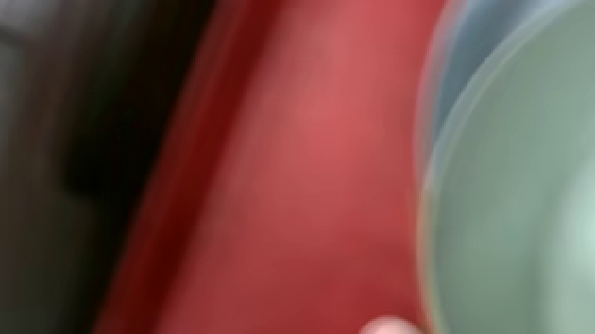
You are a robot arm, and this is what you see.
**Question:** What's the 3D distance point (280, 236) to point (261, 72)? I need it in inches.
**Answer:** 2.4 in.

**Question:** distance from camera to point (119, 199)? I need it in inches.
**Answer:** 10.3 in.

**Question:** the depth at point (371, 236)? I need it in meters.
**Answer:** 0.206 m.

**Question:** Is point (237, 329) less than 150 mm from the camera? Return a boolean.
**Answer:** False

